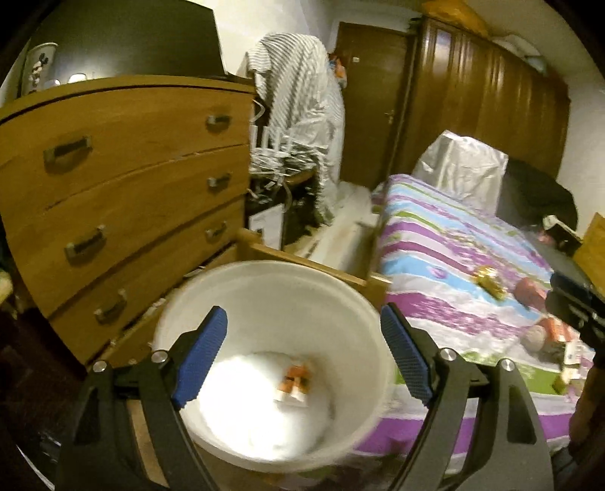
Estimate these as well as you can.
Of the two, point column 155, row 289 and point column 446, row 199, the farther is point column 446, row 199.
In camera coordinates, point column 356, row 147 has a depth of 249 centimeters.
In this image, the depth of point column 289, row 158 is roughly 126 centimeters.
The depth gap between point column 384, row 387 and the farther point column 151, row 184 is 25 centimeters.
The estimated distance from point column 356, row 147 to point column 151, row 184 is 250 centimeters.
